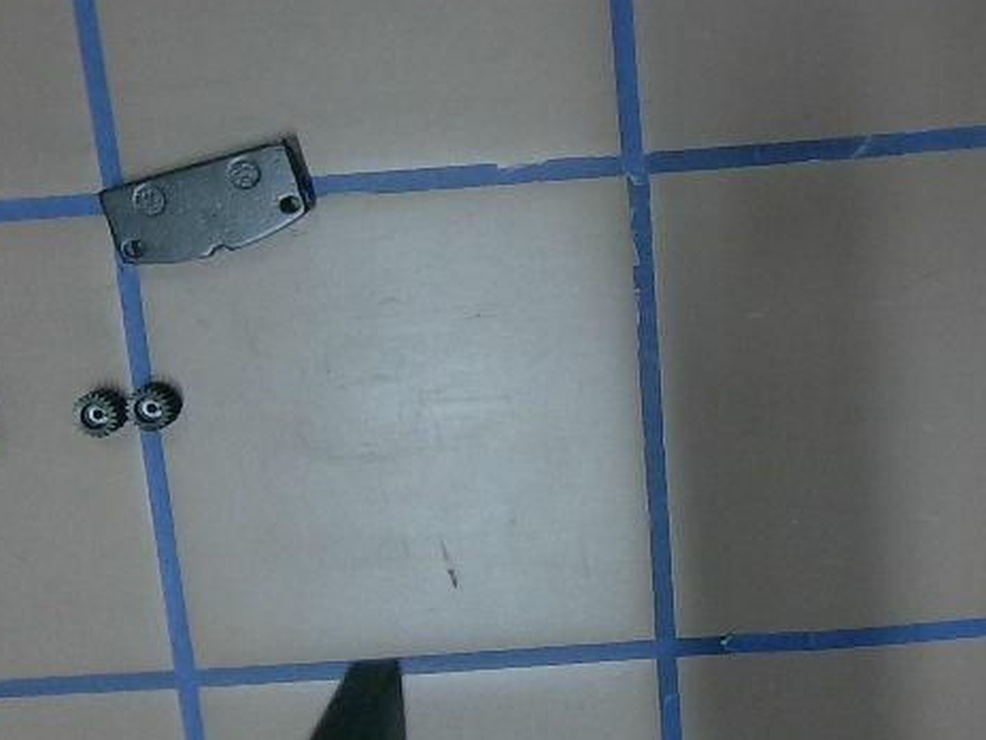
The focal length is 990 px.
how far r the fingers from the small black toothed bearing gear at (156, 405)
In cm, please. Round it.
38
